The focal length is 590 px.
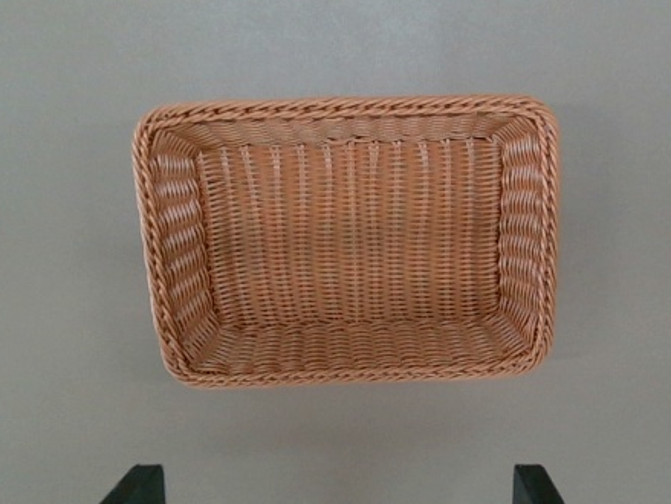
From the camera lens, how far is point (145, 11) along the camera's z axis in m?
0.515

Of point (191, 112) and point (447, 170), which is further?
point (447, 170)

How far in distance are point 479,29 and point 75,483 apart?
59.5 centimetres

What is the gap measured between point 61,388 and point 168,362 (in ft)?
0.499

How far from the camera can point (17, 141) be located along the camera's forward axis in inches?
21.40

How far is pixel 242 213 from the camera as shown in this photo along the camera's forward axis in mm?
546

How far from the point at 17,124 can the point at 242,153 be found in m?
0.199

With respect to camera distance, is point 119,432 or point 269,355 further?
point 119,432

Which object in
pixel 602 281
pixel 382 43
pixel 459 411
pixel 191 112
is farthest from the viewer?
pixel 459 411

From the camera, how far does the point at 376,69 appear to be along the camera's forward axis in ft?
1.704

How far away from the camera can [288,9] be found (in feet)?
1.675

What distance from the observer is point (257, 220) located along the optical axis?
548 mm

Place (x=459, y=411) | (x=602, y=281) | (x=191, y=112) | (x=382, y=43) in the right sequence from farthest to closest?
1. (x=459, y=411)
2. (x=602, y=281)
3. (x=382, y=43)
4. (x=191, y=112)

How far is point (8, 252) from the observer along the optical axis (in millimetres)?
568

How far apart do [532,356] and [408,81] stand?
0.266m

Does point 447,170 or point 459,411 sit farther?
point 459,411

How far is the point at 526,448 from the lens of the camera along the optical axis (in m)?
0.602

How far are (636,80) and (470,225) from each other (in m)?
0.198

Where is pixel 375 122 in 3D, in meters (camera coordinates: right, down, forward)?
(0.033, -0.107, 0.490)

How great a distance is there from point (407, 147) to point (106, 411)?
394 mm

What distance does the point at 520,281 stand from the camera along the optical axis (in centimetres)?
52.7

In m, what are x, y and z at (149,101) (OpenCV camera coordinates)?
(-0.163, -0.132, 0.532)

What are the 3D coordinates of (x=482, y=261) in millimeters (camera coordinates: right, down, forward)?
(139, 9, 551)
